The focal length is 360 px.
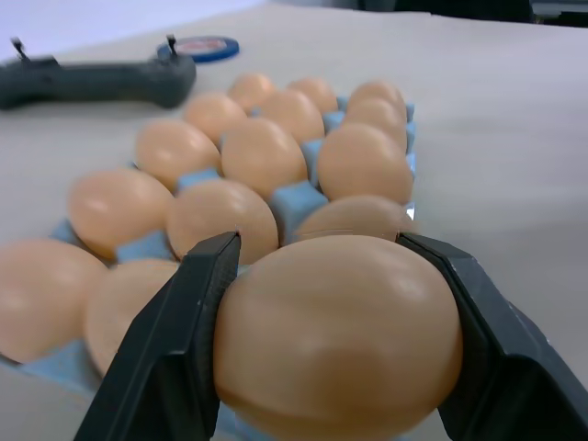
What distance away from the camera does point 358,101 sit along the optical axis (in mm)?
227

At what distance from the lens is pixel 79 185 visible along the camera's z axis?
163 millimetres

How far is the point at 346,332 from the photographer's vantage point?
0.202 ft

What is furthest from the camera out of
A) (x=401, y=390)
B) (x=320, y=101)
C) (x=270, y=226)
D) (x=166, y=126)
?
(x=320, y=101)

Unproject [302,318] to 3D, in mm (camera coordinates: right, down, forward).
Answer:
(2, 17, 64)

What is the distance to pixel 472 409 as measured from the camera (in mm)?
61

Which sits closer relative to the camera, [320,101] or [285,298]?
[285,298]

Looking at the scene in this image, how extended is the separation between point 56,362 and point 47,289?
0.025 m

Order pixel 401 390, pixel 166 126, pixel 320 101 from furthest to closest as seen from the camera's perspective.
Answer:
pixel 320 101
pixel 166 126
pixel 401 390

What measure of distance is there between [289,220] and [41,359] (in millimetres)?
105

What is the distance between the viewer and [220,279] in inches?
3.03

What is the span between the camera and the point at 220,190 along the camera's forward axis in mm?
155

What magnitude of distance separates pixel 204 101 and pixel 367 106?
0.345 ft

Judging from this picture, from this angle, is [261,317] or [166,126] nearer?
[261,317]

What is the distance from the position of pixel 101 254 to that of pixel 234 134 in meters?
0.085

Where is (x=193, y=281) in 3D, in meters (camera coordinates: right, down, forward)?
(-0.019, 0.011, 0.070)

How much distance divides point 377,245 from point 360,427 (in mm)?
33

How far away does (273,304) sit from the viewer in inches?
2.61

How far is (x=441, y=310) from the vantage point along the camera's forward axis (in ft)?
0.213

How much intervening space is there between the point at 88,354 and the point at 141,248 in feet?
0.162

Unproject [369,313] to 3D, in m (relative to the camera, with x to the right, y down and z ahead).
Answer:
(0.013, 0.016, 0.063)

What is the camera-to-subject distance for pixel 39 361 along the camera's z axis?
12.0cm
